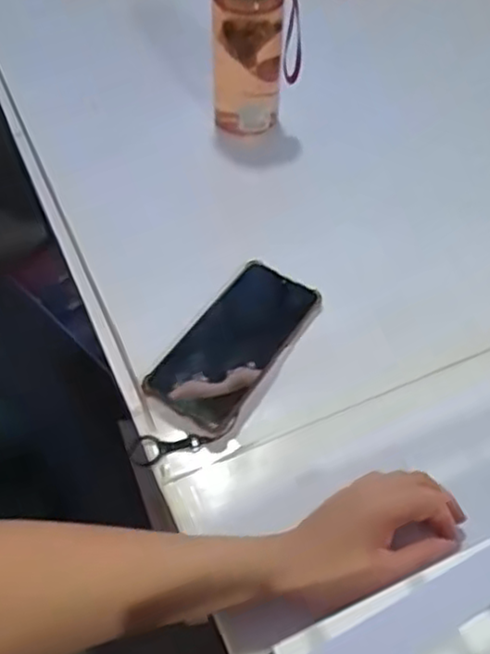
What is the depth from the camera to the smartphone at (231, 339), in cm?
58.6
